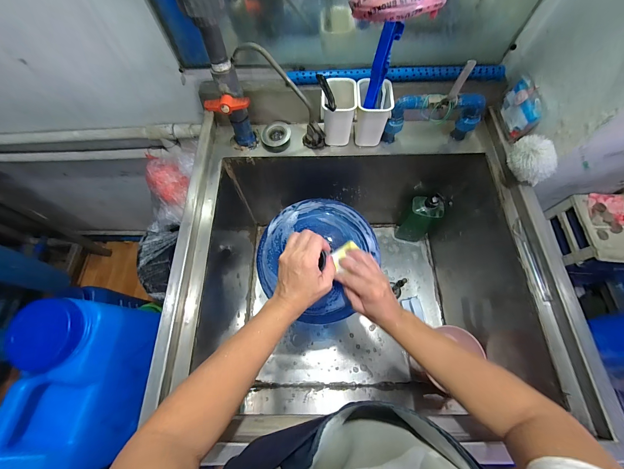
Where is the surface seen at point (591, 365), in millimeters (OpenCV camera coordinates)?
(430, 202, 412)

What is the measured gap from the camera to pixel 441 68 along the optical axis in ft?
1.925

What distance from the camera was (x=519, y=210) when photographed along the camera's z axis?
0.547 m

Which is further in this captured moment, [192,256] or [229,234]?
[229,234]

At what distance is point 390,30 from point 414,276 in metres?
0.680

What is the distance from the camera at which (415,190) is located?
78.2 centimetres

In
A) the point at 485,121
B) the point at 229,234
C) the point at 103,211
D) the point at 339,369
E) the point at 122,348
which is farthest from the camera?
the point at 103,211

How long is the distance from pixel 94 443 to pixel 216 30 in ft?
2.569

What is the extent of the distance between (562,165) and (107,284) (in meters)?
1.756

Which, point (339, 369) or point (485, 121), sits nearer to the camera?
point (485, 121)

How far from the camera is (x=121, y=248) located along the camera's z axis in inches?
55.05

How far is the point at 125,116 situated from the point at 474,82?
879mm

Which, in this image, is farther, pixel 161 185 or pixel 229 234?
pixel 229 234

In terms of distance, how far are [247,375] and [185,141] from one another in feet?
2.351

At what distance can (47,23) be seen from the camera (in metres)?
0.546

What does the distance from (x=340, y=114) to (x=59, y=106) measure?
741 millimetres

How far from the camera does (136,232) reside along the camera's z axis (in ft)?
4.452

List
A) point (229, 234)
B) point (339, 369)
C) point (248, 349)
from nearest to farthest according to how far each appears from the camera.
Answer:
point (248, 349), point (339, 369), point (229, 234)

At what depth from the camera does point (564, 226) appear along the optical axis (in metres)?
0.655

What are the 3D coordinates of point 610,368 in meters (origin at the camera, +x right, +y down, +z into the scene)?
(0.642, 0.289, 0.576)

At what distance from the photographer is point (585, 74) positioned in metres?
0.454

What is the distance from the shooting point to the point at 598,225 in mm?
602

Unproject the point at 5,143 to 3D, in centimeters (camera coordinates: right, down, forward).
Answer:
(-89.4, -26.5, 78.0)
